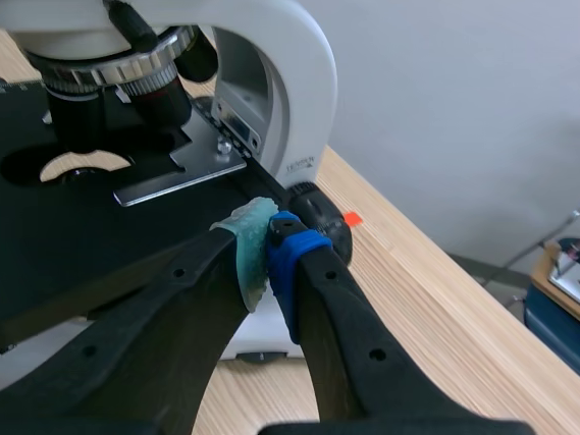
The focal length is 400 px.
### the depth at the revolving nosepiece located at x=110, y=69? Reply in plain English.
Close to 14.2 cm.

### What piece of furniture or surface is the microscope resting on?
The microscope is standing on a light wood-grain surface.

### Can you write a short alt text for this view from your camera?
A black two-fingered gripper with teal and blue tips reaches toward a white and black microscope.

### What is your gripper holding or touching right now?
Nothing clearly held; it's near a black knob

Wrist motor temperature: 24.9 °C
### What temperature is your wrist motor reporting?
My wrist motor is reporting 24.9 °C.

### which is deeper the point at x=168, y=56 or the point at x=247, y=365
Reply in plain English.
The point at x=247, y=365, by depth.

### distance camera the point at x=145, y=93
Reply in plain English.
It's 15.9 cm away.

